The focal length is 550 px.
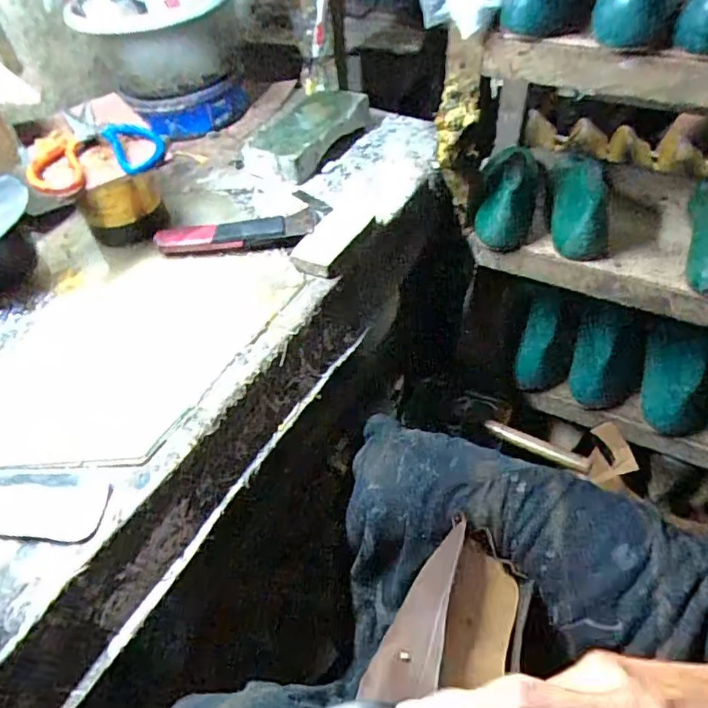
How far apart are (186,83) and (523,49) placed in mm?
466

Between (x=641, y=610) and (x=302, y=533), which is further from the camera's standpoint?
(x=302, y=533)

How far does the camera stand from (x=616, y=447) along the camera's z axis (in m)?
0.883

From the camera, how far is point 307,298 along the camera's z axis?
22.09 inches

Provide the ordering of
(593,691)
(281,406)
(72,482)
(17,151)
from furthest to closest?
(17,151), (281,406), (72,482), (593,691)

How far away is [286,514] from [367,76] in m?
0.808

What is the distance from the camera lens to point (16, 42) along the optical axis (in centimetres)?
82.9

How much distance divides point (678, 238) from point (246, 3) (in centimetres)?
89.3

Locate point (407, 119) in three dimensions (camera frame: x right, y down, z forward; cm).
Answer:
(7.8, -34.0, 79.7)

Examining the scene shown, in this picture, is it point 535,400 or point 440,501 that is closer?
point 440,501

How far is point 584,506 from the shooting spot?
17.20 inches

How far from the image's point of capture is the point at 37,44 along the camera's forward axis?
86.4 cm

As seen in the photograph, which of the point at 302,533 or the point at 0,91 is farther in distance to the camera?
the point at 302,533

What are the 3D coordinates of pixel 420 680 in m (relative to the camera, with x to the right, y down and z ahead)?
(0.036, 0.178, 0.300)

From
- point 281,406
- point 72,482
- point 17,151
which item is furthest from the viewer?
point 17,151

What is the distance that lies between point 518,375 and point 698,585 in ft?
1.674

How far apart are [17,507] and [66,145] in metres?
0.394

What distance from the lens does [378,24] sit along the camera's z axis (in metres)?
1.111

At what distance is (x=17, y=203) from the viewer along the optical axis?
55.0 centimetres

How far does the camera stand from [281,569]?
3.035 ft

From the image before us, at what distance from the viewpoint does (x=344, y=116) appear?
2.406ft

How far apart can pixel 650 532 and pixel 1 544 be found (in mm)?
478

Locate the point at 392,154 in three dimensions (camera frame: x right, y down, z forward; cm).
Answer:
(5.2, -26.7, 73.7)
